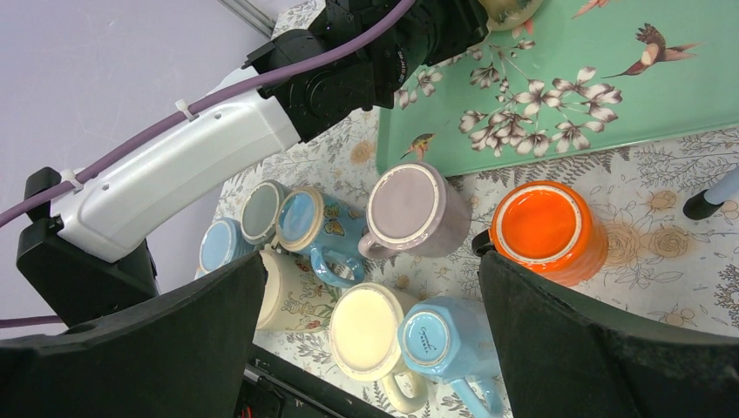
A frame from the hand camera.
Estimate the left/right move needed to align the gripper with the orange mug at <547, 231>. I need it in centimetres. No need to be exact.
Right by 15 cm.
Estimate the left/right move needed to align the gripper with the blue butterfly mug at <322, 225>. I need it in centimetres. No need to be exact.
Left by 6 cm.
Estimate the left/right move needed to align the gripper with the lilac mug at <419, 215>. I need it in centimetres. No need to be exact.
Right by 5 cm.
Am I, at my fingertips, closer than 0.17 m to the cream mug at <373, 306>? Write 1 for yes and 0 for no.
0
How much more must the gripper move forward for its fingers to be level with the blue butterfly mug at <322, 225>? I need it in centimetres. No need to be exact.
~19 cm.
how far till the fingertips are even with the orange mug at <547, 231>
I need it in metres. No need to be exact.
~0.11 m.
